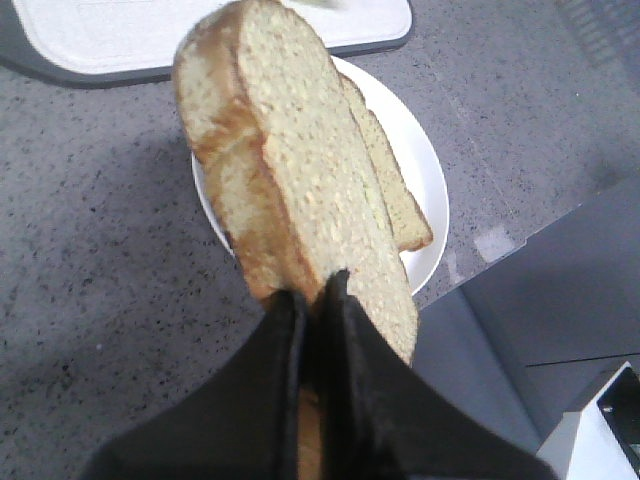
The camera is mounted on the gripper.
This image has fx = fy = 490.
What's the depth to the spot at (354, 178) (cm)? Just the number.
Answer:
15.7
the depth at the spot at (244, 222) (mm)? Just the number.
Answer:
118
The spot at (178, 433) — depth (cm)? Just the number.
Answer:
6.0
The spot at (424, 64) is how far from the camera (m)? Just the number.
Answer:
0.428
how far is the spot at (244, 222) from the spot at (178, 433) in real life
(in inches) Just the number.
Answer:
2.5
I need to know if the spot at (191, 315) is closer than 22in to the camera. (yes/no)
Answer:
yes
